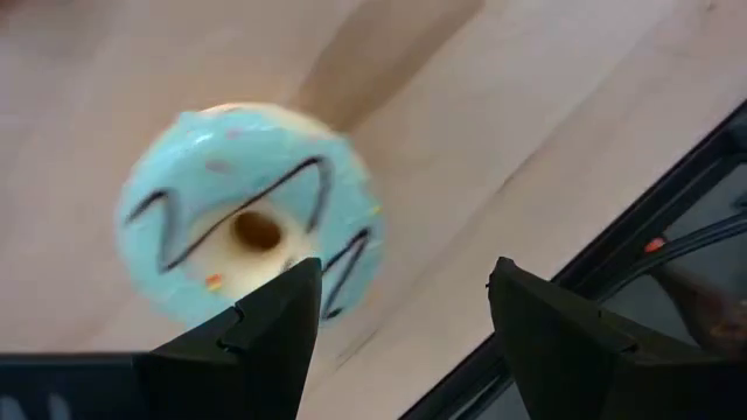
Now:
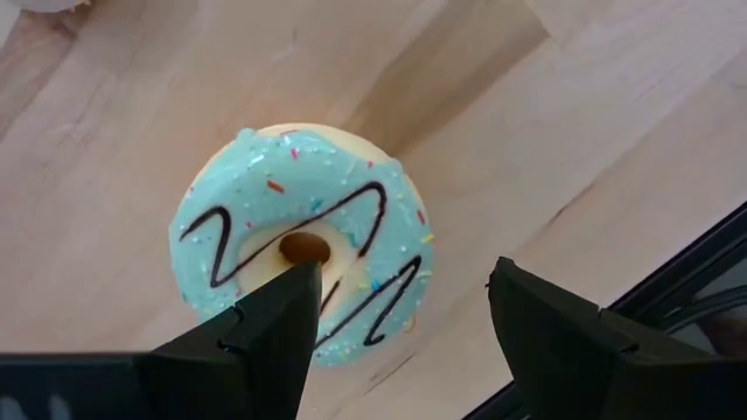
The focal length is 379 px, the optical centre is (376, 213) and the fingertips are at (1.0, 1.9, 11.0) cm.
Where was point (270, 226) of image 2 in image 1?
[215, 207]
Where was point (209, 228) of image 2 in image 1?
[153, 213]
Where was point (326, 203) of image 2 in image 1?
[269, 181]
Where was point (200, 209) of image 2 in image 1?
[142, 194]
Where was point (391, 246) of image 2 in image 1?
[338, 220]
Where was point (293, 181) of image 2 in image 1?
[235, 160]
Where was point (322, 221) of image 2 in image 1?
[267, 198]
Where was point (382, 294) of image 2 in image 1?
[334, 268]
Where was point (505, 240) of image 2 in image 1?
[455, 209]
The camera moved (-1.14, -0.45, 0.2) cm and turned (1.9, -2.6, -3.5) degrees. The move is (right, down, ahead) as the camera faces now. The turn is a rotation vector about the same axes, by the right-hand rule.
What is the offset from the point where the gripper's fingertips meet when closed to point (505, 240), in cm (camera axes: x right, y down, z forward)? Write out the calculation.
In image 1: (455, 209)
Lens distortion: small
With the camera's turn undone = (455, 209) rotated by (-1.9, 2.6, 3.5) degrees = (473, 227)
Parallax in x = 473 − 505 = -32 px
Pixels from centre = 473 − 376 = 97 px
Depth = (focal length × move right − pixels from centre × move ahead) ÷ parallax = (379 × (-1.14) − 97 × 0.2) ÷ (-32) = (-432.06 − 19.4) ÷ (-32) = -451.46 ÷ (-32) = 14.1 cm
Right of the camera = (x − centre x) × depth ÷ focal length = (505 − 376) × 14.1 ÷ 379 = 4.8 cm
Down from the camera = (y − centre y) × depth ÷ focal length = (240 − 213) × 14.1 ÷ 379 = 1.0 cm
Offset = (right, down, depth) − fingertips = (4.8, 1.0, 14.1) − (1.0, 1.9, 11.0) = (3.8, -0.9, 3.1) cm
Between the fingers? no
